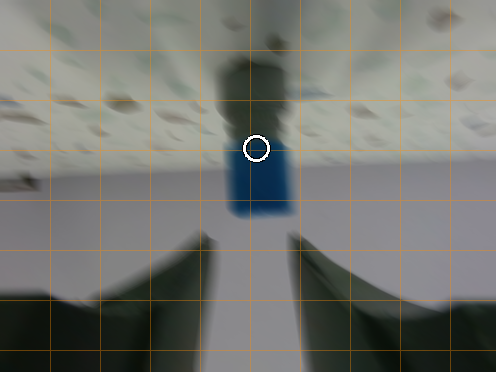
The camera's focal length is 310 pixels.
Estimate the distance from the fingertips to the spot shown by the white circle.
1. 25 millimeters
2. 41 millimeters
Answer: 2
